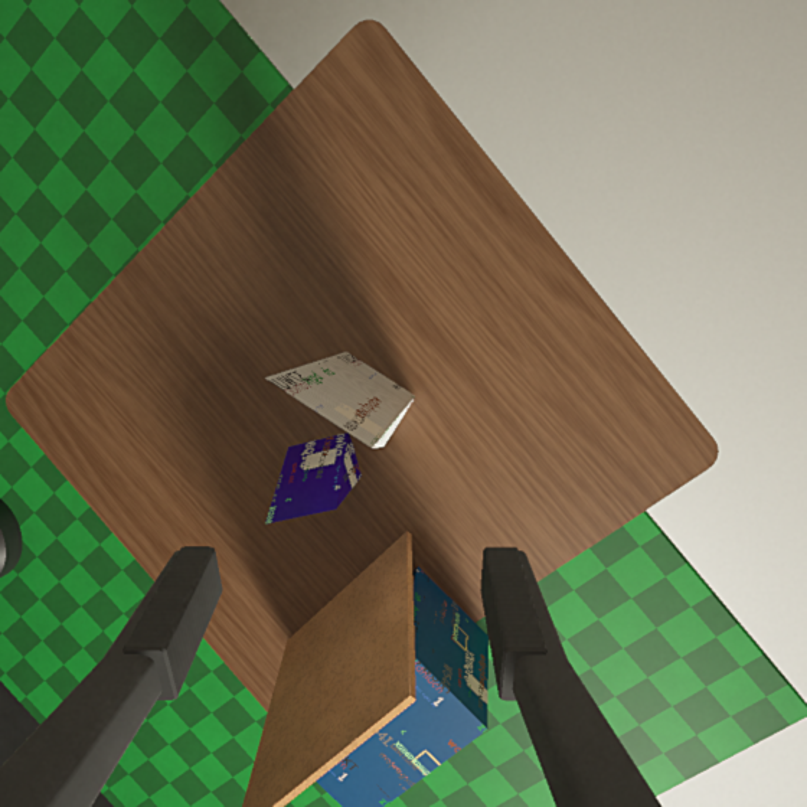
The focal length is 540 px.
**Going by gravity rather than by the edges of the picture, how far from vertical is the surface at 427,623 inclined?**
about 0°

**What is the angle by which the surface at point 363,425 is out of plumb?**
about 0°

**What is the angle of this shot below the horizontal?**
about 76°

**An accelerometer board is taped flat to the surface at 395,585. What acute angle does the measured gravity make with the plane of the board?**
about 13°

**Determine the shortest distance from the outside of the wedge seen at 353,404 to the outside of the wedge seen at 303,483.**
about 0.6 cm

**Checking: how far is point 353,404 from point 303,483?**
about 11.0 cm

